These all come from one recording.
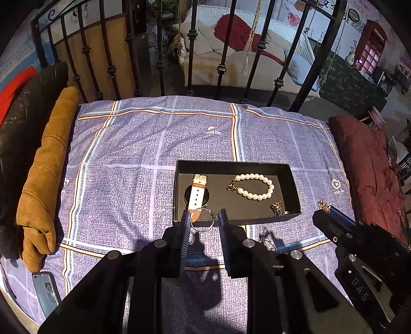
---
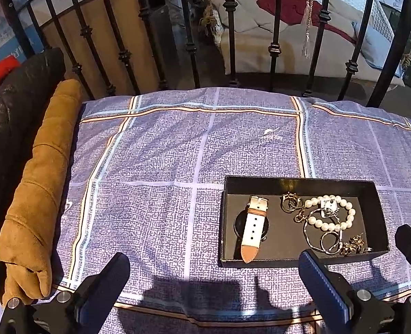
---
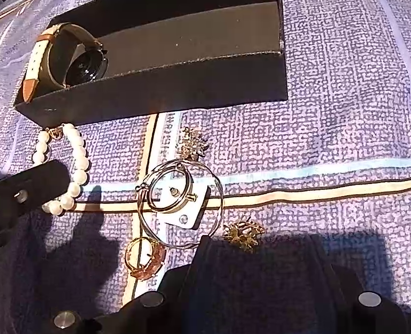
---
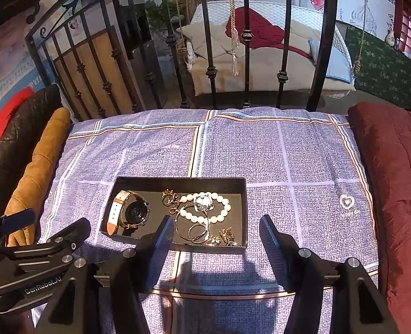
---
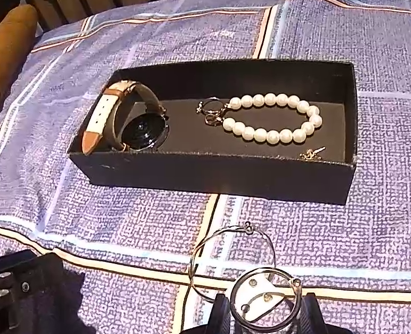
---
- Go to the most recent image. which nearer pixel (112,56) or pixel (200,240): pixel (200,240)
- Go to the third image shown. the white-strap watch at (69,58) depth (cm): 25.0
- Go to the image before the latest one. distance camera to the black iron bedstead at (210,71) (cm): 51.3
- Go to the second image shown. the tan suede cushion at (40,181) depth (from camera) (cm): 23.1
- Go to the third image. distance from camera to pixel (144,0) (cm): 20.8
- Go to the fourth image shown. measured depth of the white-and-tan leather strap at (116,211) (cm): 20.8
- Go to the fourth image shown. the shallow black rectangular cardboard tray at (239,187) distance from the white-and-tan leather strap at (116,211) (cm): 17.5
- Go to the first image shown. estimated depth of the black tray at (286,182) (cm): 26.3
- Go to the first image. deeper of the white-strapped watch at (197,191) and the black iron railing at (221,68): black iron railing
